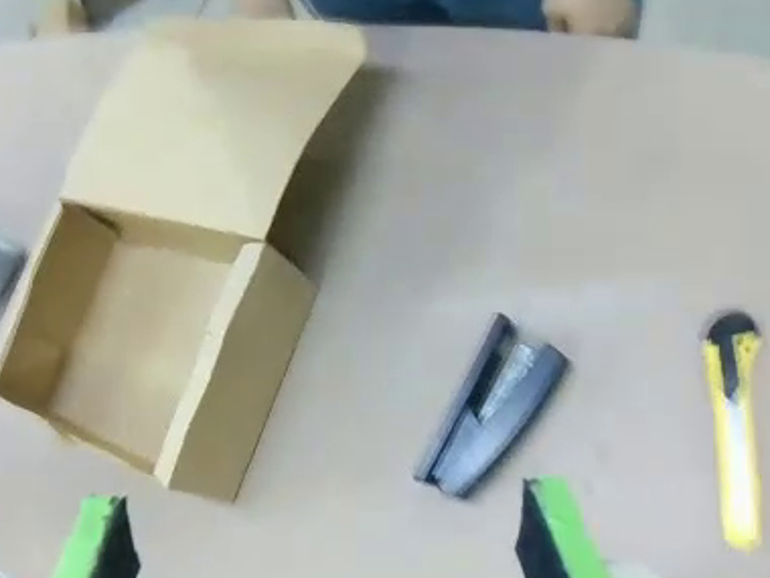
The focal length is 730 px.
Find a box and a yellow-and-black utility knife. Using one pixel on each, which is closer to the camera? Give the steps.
Box: at (155, 321), depth ≈ 63.8 cm
Yellow-and-black utility knife: at (730, 341), depth ≈ 39.4 cm
Compare the depths: 39.4 < 63.8
Closer to the camera: yellow-and-black utility knife
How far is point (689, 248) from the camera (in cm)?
43.5
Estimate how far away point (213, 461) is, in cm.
50.9
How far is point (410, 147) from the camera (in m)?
0.569
